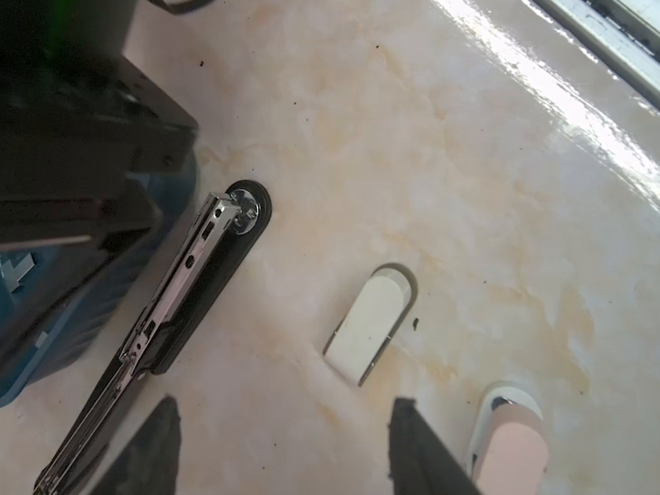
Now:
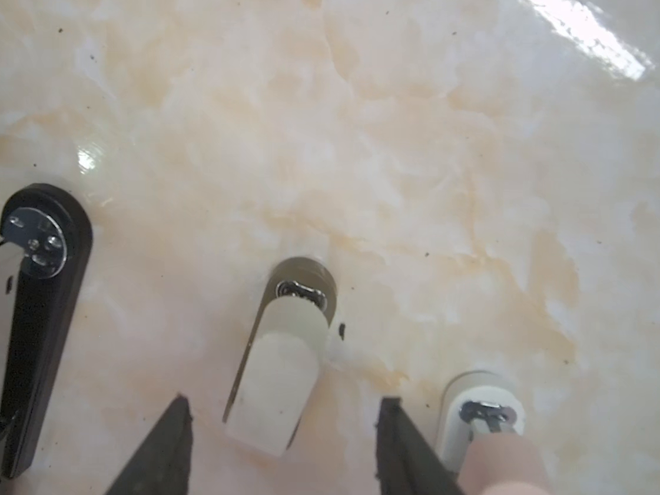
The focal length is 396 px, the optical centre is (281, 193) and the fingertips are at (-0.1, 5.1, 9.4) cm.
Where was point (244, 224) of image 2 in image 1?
[367, 233]
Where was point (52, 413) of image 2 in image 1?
[197, 334]
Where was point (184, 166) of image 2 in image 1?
[340, 189]
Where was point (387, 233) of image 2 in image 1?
[459, 260]
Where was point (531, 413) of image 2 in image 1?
[551, 431]
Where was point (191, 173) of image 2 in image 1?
[343, 194]
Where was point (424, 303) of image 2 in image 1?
[477, 317]
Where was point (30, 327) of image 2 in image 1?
[212, 265]
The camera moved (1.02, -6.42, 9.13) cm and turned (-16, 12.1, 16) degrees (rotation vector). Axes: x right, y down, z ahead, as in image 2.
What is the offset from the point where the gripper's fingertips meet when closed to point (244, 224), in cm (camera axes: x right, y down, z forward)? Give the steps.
Match in image 1: (367, 233)
Lens distortion: small
With the camera's turn undone = (367, 233) rotated by (16, -12.1, -16) degrees = (275, 109)
Shift in y = 109 - 224 = -115 px
Pixels from centre = 109 - 193 = -84 px
Depth = (focal length × move down - pixels from centre × move ahead) / shift = (396 × (-6.42) - (-84) × 9.13) / (-115) = (-2542.32 - (-766.92)) / (-115) = -1775.4 / (-115) = 15.4 cm
Right of the camera = (x - centre x) × depth / focal length = (244 - 281) × 15.4 / 396 = -1.4 cm
Down from the camera = (y - centre y) × depth / focal length = (224 - 193) × 15.4 / 396 = 1.2 cm
Offset = (right, down, depth) - fingertips = (-1.4, 1.2, 15.4) - (-0.1, 5.1, 9.4) = (-1.3, -3.9, 6.0) cm
Between the fingers? no
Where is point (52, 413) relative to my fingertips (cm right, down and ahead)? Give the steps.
Match in image 1: (197, 334)
Lens distortion: small
With the camera's turn undone = (197, 334) rotated by (16, -12.1, -16) degrees = (142, 252)
Shift in y = 252 - 413 = -161 px
Pixels from centre = 252 - 193 = 59 px
Depth = (focal length × move down - pixels from centre × move ahead) / shift = (396 × (-6.42) - 59 × 9.13) / (-161) = (-2542.32 - 538.67) / (-161) = -3080.99 / (-161) = 19.1 cm
Right of the camera ≈ -11.1 cm
Down from the camera ≈ 9.9 cm
Offset = (right, down, depth) - fingertips = (-11.1, 9.9, 19.1) - (-0.1, 5.1, 9.4) = (-11.0, 4.8, 9.7) cm
Between the fingers? no
